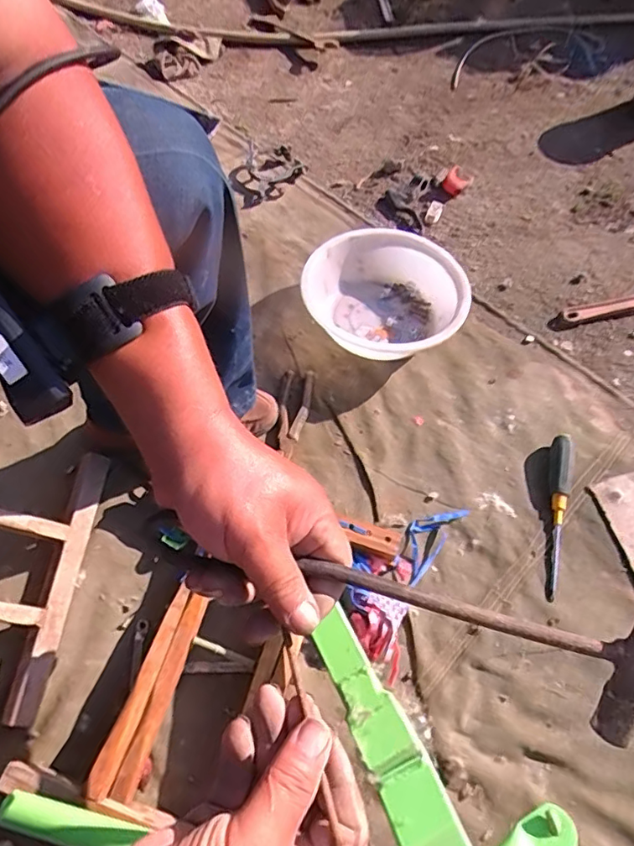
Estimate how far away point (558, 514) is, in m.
0.70
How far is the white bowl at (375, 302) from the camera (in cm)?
85.7
